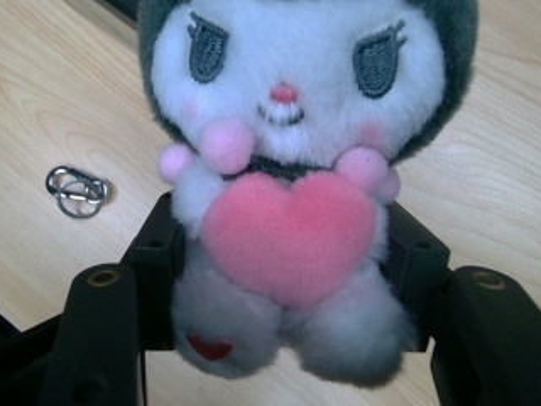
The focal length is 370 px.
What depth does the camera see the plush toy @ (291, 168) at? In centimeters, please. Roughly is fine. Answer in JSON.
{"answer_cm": 7}
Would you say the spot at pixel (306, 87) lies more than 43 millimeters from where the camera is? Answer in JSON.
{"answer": true}
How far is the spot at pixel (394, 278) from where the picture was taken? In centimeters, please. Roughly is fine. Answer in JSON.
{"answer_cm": 8}
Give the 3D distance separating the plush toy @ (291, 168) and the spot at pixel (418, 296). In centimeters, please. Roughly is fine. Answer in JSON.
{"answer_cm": 4}
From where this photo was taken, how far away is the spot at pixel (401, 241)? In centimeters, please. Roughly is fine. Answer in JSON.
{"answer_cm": 8}
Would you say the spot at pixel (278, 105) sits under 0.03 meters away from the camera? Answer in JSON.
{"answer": false}
